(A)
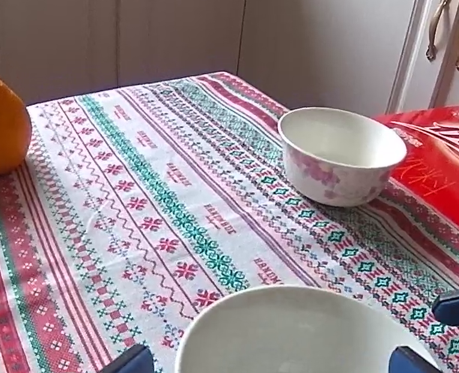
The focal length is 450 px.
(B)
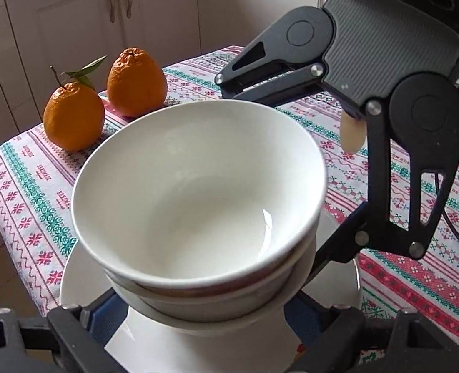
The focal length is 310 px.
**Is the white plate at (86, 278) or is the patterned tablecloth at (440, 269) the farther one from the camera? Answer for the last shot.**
The patterned tablecloth.

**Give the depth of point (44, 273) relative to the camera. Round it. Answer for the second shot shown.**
22 cm.

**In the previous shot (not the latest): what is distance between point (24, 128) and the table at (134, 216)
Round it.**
14 cm.

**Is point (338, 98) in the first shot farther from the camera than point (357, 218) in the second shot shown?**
Yes.

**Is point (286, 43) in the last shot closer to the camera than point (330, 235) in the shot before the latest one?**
Yes.

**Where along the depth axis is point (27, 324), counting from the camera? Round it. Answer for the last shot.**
8 cm.

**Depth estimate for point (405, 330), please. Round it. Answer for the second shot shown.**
8 cm.

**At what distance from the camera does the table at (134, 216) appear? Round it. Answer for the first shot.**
34 cm.

